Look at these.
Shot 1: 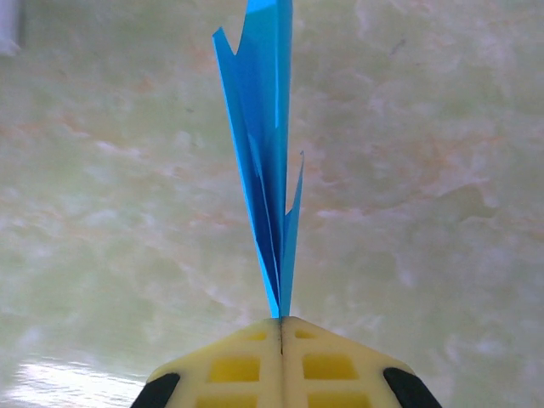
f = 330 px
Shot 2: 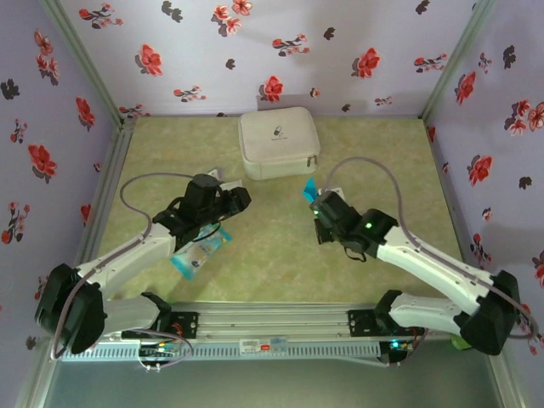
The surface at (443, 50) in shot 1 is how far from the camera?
The surface at (443, 50) in shot 1 sits about 286 mm away.

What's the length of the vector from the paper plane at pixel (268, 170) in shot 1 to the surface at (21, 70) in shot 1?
Around 269 mm.

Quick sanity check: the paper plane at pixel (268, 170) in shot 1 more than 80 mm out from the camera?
Yep

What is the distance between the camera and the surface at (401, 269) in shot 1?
That's 249 mm.

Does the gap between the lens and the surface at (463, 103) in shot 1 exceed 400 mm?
Nope

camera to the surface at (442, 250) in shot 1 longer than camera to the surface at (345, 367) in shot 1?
Yep

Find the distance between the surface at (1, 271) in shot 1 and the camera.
I'd say 232 mm.

